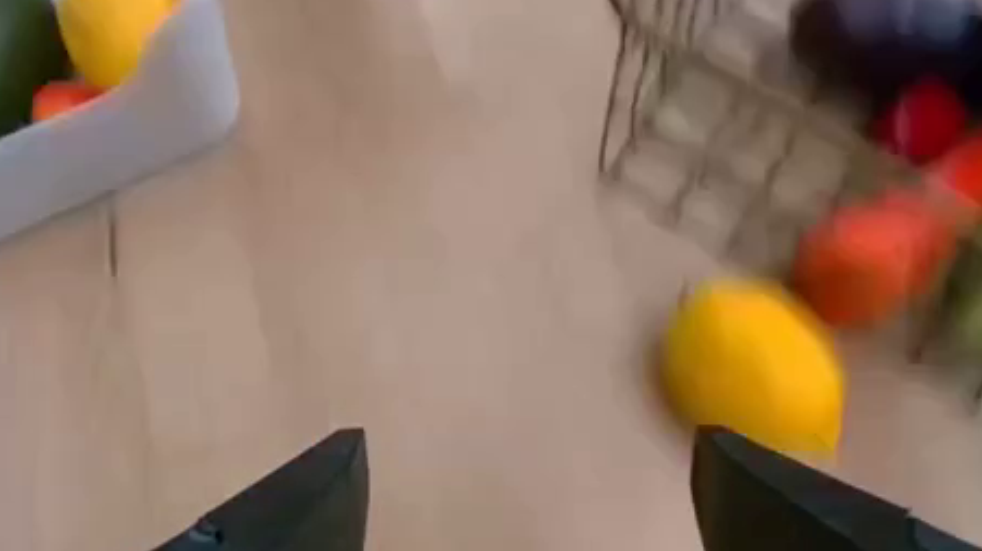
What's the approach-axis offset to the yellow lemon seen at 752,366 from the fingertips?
About 12.2 centimeters.
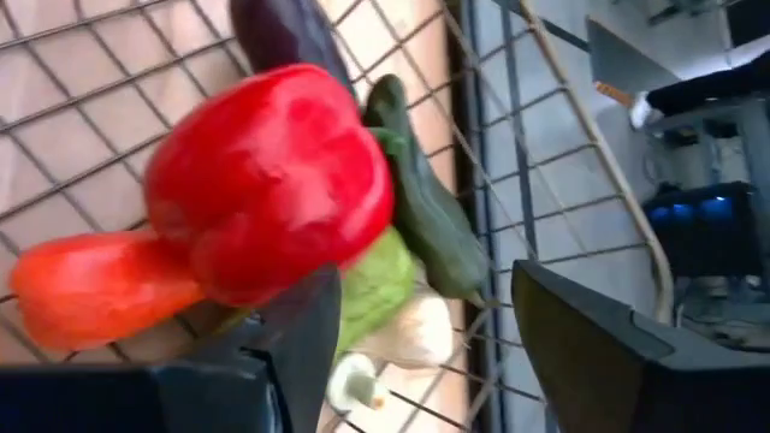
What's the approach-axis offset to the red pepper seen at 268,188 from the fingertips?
About 1.9 centimeters.
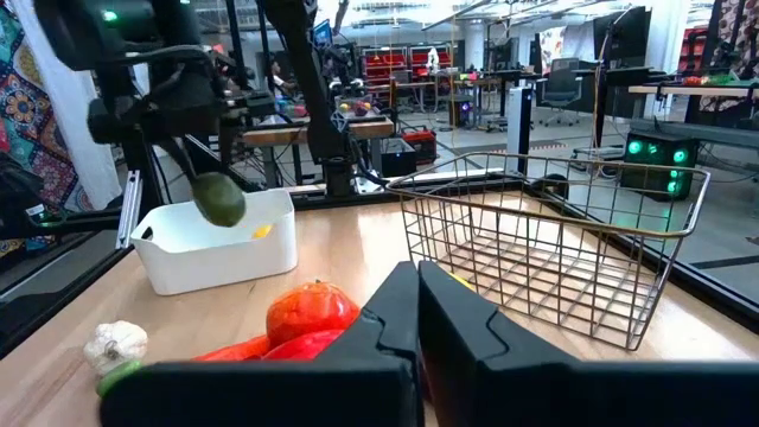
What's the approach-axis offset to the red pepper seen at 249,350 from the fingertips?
About 17.6 centimeters.
